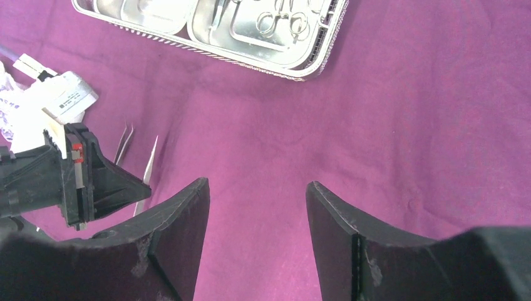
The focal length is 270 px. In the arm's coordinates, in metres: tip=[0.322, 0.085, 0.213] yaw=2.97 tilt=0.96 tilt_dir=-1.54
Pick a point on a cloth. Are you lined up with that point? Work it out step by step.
Cloth: at (404, 128)
Going straight down, the gripper lands at: (301, 177)
Offset right in the image: about 0.119 m
Offset up in the image: about 0.056 m
Image right, in the arm's axes = (cos(yaw), sin(yaw)) = (cos(2.97), sin(2.97)) = (-0.985, 0.171)
Image up, in the arm's axes = (-sin(yaw), cos(yaw)) = (-0.171, -0.985)
Move = offset right * image right + offset up * image up = 0.119 * (-0.985, 0.171) + 0.056 * (-0.171, -0.985) = (-0.127, -0.035) m
New position = tip + move = (0.322, 0.085) + (-0.127, -0.035) = (0.195, 0.050) m
Distance to move = sqrt((-0.127)^2 + (-0.035)^2) = 0.132 m
Lined up (within 0.02 m)? 0.132 >= 0.02, so no
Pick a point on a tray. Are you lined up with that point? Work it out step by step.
Tray: at (293, 66)
Going straight down, the gripper lands at: (301, 177)
Offset right in the image: about 0.000 m
Offset up in the image: about 0.121 m
Image right, in the arm's axes = (cos(yaw), sin(yaw)) = (cos(2.97), sin(2.97)) = (-0.985, 0.171)
Image up, in the arm's axes = (-sin(yaw), cos(yaw)) = (-0.171, -0.985)
Move = offset right * image right + offset up * image up = 0.000 * (-0.985, 0.171) + 0.121 * (-0.171, -0.985) = (-0.021, -0.119) m
New position = tip + move = (0.322, 0.085) + (-0.021, -0.119) = (0.301, -0.034) m
Distance to move = sqrt((-0.021)^2 + (-0.119)^2) = 0.121 m
Lined up (within 0.02 m)? 0.121 >= 0.02, so no
